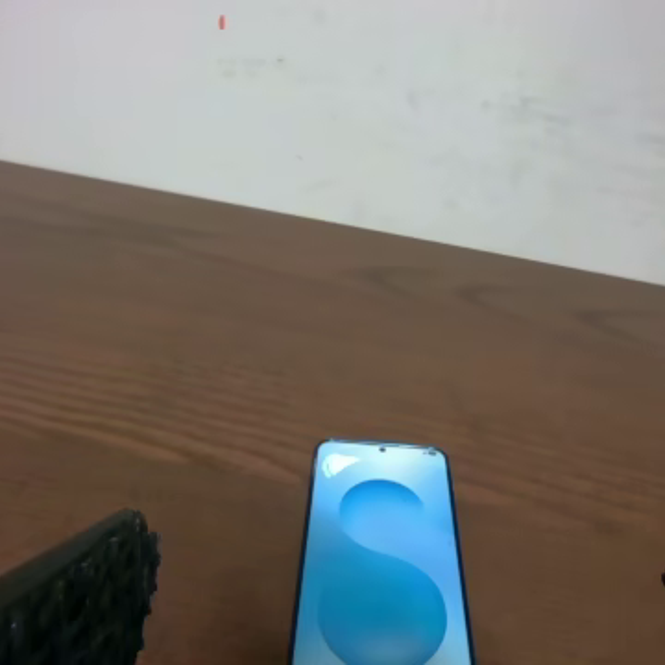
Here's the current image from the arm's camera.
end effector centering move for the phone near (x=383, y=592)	0.01 meters left, 0.15 meters down.
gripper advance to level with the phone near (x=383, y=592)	0.12 meters.
